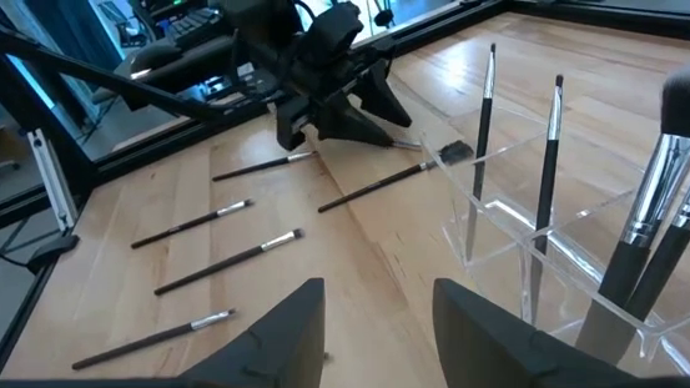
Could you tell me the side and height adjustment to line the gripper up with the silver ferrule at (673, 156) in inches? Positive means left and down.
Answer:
(-4.8, -1.0)
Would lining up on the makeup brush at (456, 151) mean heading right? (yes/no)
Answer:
yes
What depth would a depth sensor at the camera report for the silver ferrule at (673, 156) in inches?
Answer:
6.3
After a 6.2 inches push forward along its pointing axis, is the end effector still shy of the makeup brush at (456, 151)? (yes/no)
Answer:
yes
